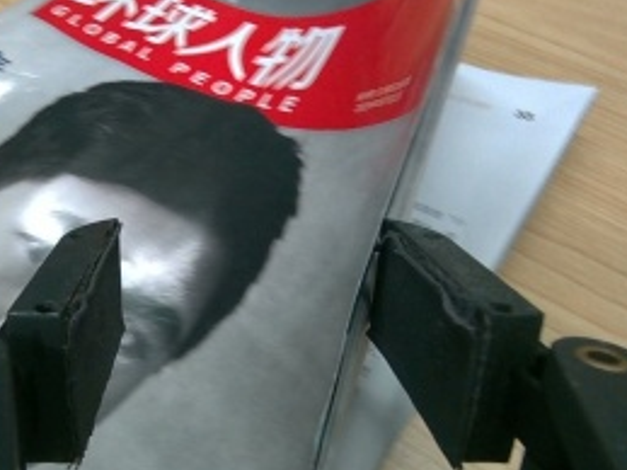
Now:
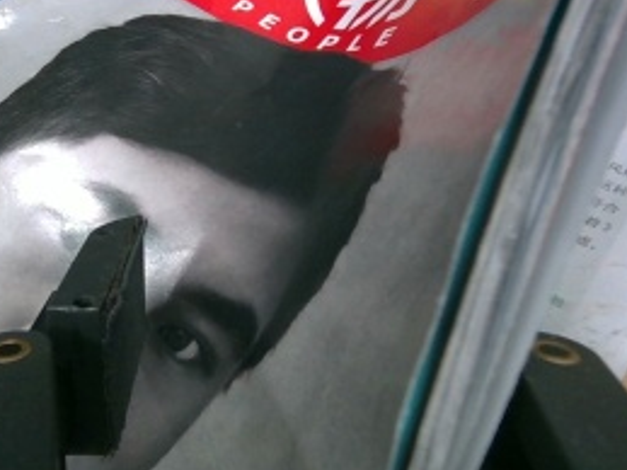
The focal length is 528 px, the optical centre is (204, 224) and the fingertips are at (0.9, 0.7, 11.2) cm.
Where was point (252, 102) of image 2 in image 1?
[183, 143]
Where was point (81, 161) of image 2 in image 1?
[46, 195]
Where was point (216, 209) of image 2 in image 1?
[150, 229]
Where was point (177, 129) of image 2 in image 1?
[122, 167]
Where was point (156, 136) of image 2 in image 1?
[105, 173]
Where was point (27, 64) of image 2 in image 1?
[9, 125]
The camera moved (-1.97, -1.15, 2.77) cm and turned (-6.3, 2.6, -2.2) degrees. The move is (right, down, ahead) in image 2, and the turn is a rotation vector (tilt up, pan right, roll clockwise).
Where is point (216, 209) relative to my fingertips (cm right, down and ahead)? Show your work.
Same point in image 1: (150, 229)
Lens distortion: small
Without the rotation = (150, 229) rotated by (6.3, -2.6, 2.2) degrees = (126, 168)
Shift in x = 126 − 216 = -90 px
Pixels from centre = 126 − 204 = -78 px
Depth = (focal length × move right − pixels from centre × move ahead) / shift = (528 × (-1.97) − (-78) × 2.77) / (-90) = (-1040.16 − (-216.06)) / (-90) = -824.1 / (-90) = 9.2 cm
Right of the camera = (x − centre x) × depth / focal length = (216 − 204) × 9.2 / 528 = 0.2 cm
Down from the camera = (y − centre y) × depth / focal length = (209 − 224) × 9.2 / 528 = -0.3 cm
From the fingertips = (right, down, depth) − fingertips = (0.2, -0.3, 9.2) − (0.9, 0.7, 11.2) = (-0.7, -1.0, -2.0) cm
If I closed now, would that point be between the fingertips? maybe
